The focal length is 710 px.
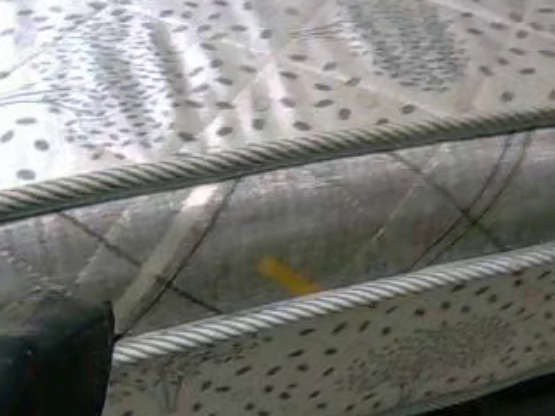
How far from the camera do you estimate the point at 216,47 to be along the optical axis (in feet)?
1.17

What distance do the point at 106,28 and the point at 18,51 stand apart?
0.04m

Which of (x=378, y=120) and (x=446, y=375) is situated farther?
(x=446, y=375)

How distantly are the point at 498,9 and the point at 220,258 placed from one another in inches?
9.06

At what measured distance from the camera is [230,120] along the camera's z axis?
319 millimetres

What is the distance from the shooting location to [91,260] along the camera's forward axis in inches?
10.88

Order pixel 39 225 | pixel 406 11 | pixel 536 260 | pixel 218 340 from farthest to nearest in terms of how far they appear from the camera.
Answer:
pixel 406 11 > pixel 536 260 > pixel 218 340 > pixel 39 225

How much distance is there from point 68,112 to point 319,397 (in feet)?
0.64

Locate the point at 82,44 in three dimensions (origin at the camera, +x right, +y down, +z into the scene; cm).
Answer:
(-9.4, -7.9, 35.2)

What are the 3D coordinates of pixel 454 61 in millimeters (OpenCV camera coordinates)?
(91, -74, 365)

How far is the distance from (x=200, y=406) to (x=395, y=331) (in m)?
0.10

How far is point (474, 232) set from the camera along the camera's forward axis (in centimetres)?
33.2

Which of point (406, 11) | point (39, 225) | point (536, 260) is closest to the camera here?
point (39, 225)

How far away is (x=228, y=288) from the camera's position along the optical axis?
0.30 metres

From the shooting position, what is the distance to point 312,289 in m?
0.31

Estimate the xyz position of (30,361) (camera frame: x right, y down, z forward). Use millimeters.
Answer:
(-25, 16, 72)

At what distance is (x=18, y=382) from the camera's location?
0.07 m

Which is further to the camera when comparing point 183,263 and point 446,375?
point 446,375

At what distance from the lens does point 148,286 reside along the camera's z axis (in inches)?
11.26

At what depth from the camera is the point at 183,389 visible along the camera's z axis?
32.5 centimetres

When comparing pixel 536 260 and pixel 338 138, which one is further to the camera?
pixel 536 260

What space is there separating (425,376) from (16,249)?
24.2 centimetres
